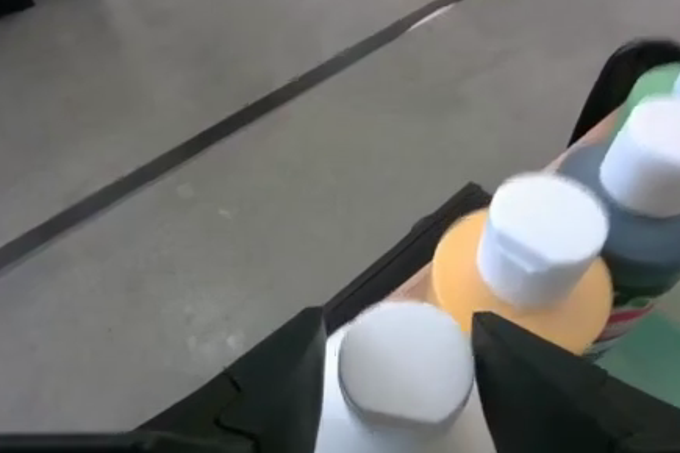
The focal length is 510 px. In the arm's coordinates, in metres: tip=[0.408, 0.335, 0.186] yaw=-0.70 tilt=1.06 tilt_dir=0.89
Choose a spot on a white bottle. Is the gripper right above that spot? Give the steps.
White bottle: at (405, 402)
Spot straight below the gripper: (399, 330)
Offset right in the image ≈ 0.000 m
Offset up in the image ≈ -0.018 m
Image right, in the arm's axes = (cos(yaw), sin(yaw)) = (cos(-0.70), sin(-0.70)) = (0.765, -0.644)
Image up, in the arm's axes = (-sin(yaw), cos(yaw)) = (0.644, 0.765)
Move = offset right × image right + offset up × image up = 0.000 × (0.765, -0.644) + (-0.018) × (0.644, 0.765) = (-0.012, -0.014) m
Target = tip + move = (0.408, 0.335) + (-0.012, -0.014) = (0.396, 0.321) m
Distance to move = √((-0.012)² + (-0.014)²) = 0.018 m
Lined up (within 0.02 m)? 0.018 < 0.02, so yes
